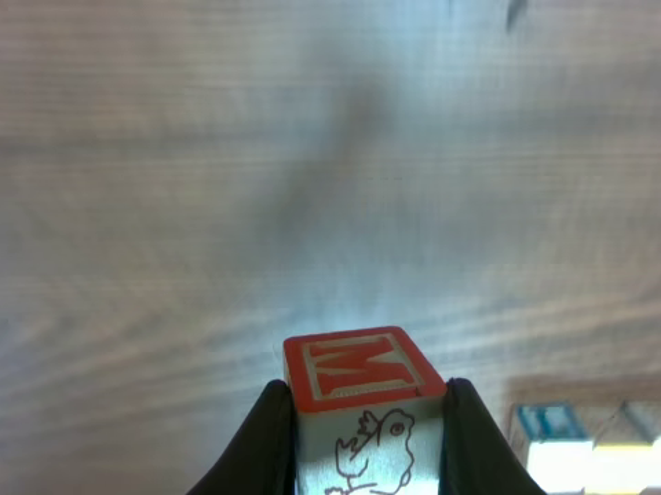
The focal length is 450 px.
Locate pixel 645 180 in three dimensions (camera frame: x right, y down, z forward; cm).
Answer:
(14.5, -3.1, 19.5)

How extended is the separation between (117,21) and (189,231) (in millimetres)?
93

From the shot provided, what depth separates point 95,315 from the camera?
0.774 ft

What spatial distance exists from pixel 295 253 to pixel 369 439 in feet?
0.465

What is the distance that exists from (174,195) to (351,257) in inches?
3.45

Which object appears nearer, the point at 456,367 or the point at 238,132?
the point at 238,132

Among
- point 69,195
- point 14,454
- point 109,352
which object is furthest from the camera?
point 14,454

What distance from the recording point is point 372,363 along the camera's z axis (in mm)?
94

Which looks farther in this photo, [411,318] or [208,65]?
[411,318]

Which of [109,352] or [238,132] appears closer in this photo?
[238,132]

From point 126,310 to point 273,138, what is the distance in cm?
11.7

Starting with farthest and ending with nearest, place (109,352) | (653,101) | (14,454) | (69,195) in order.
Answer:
1. (14,454)
2. (109,352)
3. (69,195)
4. (653,101)

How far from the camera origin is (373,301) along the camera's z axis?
223mm

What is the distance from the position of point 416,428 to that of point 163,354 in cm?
19.0

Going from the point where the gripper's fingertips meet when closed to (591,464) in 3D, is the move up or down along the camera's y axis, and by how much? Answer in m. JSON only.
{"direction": "down", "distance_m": 0.073}

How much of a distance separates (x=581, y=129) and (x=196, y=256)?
188 millimetres

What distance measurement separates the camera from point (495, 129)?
0.193 metres

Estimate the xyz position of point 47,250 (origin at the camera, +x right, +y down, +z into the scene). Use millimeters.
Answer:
(-137, 2, 226)

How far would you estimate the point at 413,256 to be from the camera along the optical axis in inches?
8.42

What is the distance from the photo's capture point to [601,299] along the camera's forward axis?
21.4 cm

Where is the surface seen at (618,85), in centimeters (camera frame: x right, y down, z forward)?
(12.5, -7.0, 18.4)

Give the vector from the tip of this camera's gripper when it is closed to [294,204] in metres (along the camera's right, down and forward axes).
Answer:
(-0.023, -0.054, 0.115)

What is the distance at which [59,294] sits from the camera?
0.766 ft

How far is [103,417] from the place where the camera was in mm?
256

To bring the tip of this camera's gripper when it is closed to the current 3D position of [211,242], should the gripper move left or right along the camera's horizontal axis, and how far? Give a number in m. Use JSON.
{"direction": "left", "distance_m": 0.063}

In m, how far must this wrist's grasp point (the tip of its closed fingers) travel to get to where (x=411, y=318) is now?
0.134

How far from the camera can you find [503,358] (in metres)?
0.227
